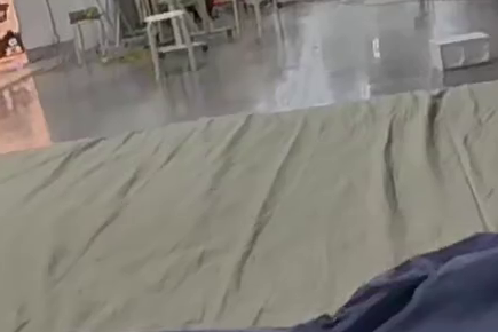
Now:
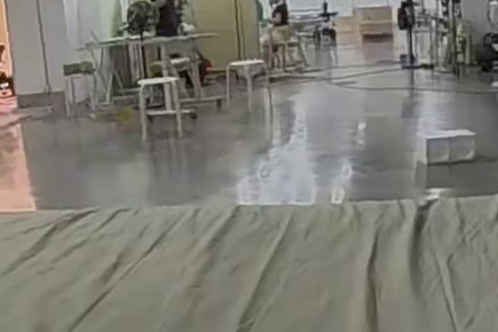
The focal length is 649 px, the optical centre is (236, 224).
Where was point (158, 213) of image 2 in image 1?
[171, 130]
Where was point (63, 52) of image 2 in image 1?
[67, 1]
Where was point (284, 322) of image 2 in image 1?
[303, 210]
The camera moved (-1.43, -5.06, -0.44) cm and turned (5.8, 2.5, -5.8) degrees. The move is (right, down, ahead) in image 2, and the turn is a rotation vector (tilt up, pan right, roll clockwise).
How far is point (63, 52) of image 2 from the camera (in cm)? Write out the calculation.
In image 1: (67, 1)
Lens distortion: too large to triangulate
Depth ≈ 729.8 cm
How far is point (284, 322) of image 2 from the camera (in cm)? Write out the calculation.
In image 1: (303, 210)
Lens distortion: small
Corrected for the turn = (303, 210) rotated by (-5.8, -2.5, 5.8) degrees = (272, 281)
Disparity in y = 281 - 322 = -41 px
Pixels from centre = 281 - 224 = 57 px
Depth = (focal length * move down - pixels from centre * move ahead) / disparity = (649 * (-5.06) - 57 * (-0.44)) / (-41) = (-3283.94 - (-25.08)) / (-41) = -3258.86 / (-41) = 79.5 cm
